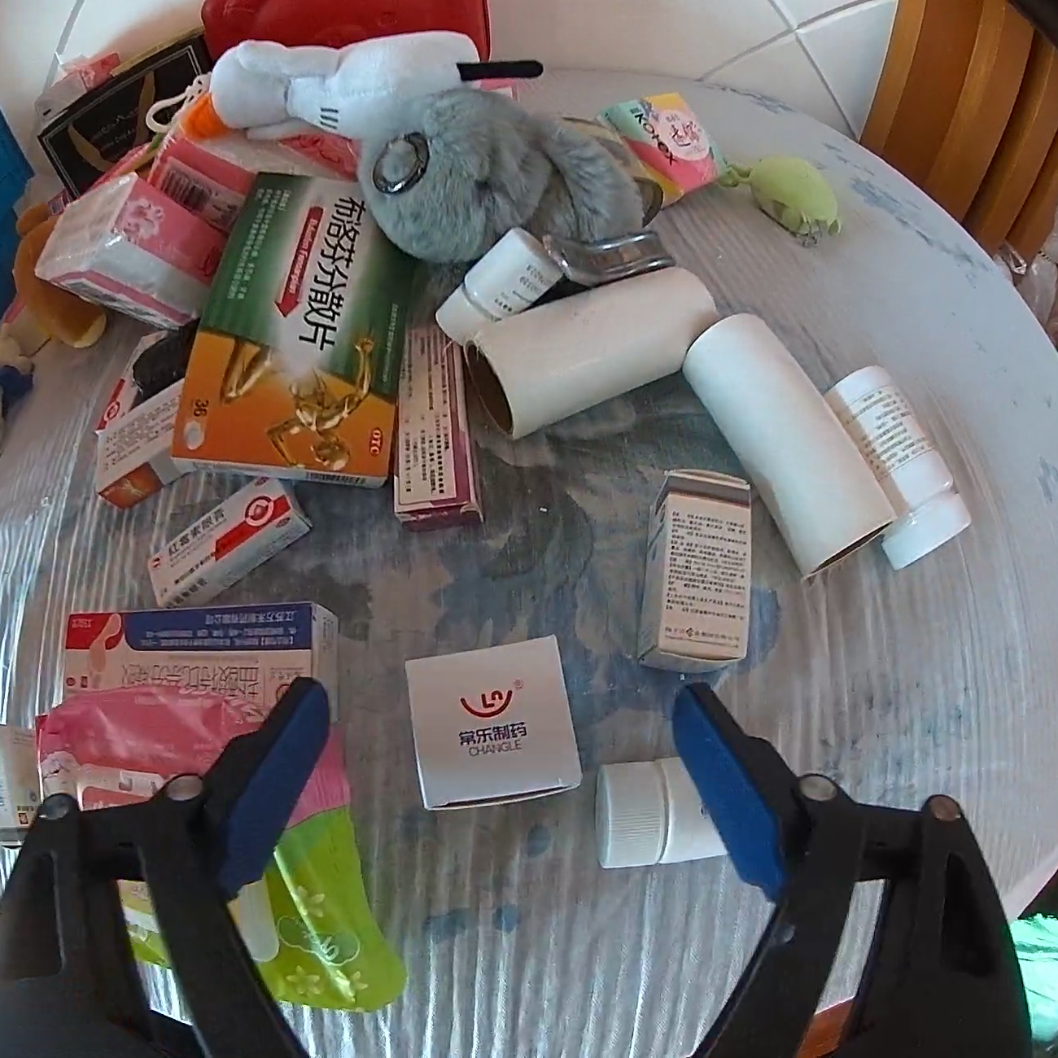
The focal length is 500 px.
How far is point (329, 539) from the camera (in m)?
0.19
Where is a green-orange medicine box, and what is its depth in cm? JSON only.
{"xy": [303, 343], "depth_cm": 17.1}
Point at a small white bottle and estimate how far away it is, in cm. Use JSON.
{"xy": [653, 815], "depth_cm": 12.0}
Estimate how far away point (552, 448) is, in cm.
20.0
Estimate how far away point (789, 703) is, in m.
0.16
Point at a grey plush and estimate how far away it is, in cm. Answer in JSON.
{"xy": [490, 180], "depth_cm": 14.9}
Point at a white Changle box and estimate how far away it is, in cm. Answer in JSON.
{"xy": [494, 733], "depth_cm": 10.5}
